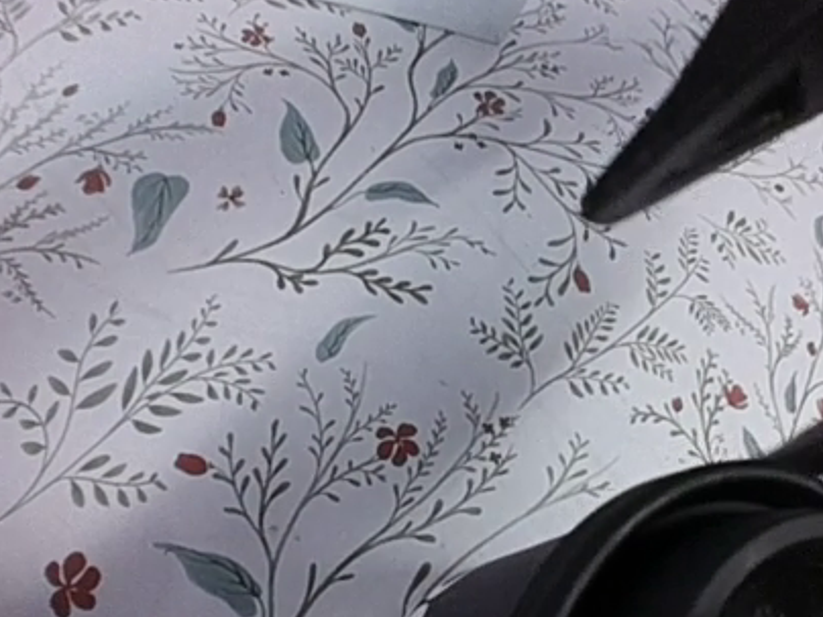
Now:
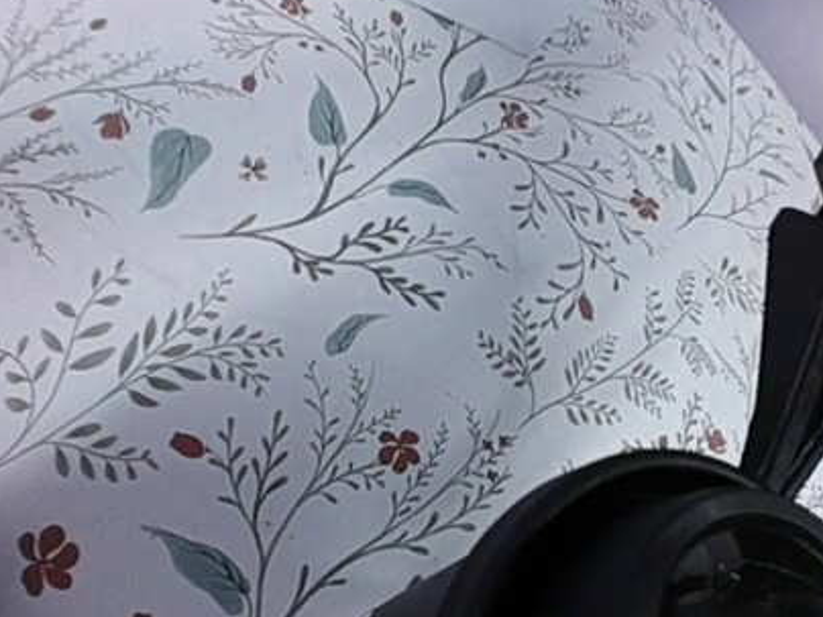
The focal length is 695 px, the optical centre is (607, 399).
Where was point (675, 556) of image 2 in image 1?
moved
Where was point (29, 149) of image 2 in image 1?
[20, 216]
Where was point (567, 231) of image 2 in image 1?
[555, 207]
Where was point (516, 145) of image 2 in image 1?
[494, 131]
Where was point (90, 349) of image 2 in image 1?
[94, 388]
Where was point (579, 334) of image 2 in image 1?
[576, 308]
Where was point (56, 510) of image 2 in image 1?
[76, 538]
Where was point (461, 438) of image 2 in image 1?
[460, 425]
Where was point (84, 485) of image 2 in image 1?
[100, 512]
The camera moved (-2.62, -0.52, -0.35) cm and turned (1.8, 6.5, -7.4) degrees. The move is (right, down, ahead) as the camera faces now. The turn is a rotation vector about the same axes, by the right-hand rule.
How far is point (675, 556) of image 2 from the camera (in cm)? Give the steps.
Same point in image 1: it moved, so can't triangulate
Depth by eye ≈ 9.1 cm
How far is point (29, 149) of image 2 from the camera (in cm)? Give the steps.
Same point in image 1: (20, 216)
Lens distortion: too large to triangulate
Depth by eye ≈ 14.4 cm
